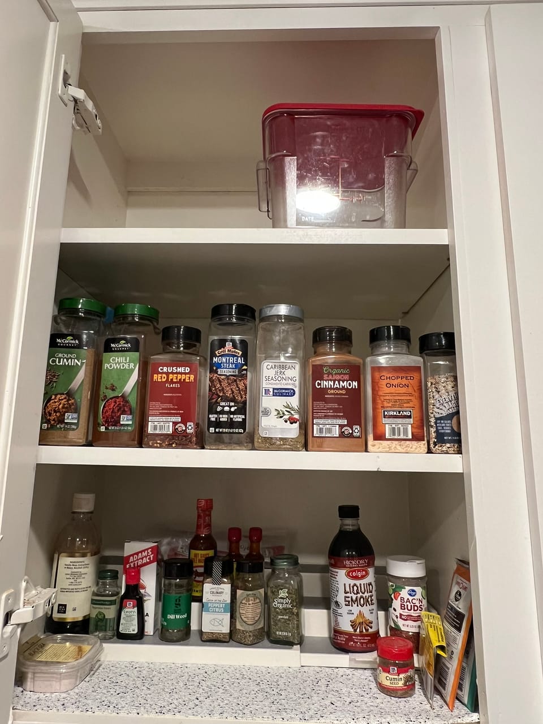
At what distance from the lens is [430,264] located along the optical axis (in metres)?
0.88

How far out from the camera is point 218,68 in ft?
3.34

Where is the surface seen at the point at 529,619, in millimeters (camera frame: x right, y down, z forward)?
(338, 337, 630)

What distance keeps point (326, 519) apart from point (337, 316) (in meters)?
0.49

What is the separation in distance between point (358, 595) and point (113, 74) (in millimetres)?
1153

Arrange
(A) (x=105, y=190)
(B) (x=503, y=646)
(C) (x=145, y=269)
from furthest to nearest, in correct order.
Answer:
(A) (x=105, y=190)
(C) (x=145, y=269)
(B) (x=503, y=646)

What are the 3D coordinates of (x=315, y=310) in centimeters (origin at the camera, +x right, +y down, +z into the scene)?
(11, -12, 115)

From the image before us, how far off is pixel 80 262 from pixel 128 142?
516 mm

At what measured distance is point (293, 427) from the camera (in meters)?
0.76

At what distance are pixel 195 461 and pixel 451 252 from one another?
1.70 ft

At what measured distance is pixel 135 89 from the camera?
1081 mm

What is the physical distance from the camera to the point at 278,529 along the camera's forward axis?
3.68ft

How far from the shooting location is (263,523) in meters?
1.13

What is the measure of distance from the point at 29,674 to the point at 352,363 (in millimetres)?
666

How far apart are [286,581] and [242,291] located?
0.58 m

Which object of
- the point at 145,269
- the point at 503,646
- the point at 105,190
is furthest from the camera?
the point at 105,190

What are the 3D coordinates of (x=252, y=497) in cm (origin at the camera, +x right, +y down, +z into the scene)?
(-4, 32, 114)

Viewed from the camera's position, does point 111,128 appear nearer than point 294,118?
No

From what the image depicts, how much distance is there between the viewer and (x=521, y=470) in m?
0.67

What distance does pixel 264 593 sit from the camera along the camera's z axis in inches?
33.9

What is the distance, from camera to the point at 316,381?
784mm

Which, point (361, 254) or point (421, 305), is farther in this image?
point (421, 305)

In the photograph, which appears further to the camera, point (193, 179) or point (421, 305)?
point (193, 179)
